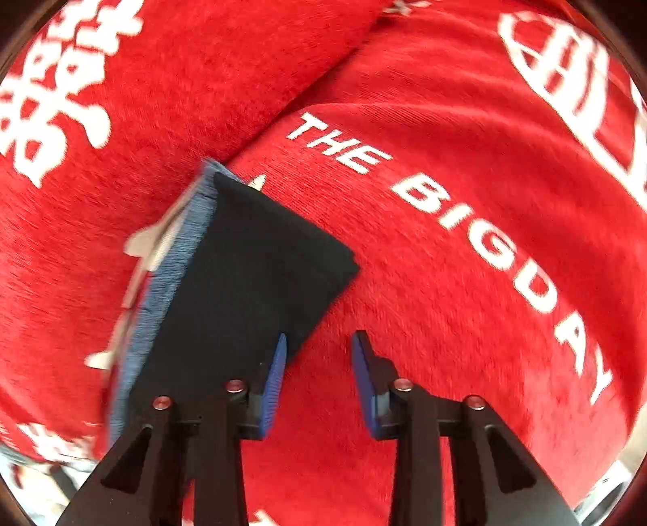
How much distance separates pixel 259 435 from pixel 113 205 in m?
0.216

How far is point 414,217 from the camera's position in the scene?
0.473 feet

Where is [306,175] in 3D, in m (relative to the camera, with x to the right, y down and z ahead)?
(-0.011, -0.076, 0.177)

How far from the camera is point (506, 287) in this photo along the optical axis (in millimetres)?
114

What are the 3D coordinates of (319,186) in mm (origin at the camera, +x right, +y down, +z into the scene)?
(-1, -64, 171)

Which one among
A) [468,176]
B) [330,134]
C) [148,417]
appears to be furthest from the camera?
[330,134]

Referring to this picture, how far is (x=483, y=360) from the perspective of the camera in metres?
0.105

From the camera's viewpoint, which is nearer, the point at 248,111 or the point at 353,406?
the point at 353,406

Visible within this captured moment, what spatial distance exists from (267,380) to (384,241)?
0.331 feet

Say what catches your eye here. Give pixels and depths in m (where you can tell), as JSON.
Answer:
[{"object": "waistband", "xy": [169, 283], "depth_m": 0.191}, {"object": "red cloth", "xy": [445, 283], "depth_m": 0.126}, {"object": "pants", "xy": [242, 283]}]

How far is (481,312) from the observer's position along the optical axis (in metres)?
0.114

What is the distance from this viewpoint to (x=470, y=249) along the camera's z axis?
128mm

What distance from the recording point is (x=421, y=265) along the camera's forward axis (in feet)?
0.437

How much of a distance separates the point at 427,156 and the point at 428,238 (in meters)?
0.072

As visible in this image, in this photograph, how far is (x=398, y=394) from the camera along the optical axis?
0.245 ft

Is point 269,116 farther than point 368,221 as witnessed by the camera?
Yes

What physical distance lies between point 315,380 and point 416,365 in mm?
59

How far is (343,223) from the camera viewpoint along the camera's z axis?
156mm
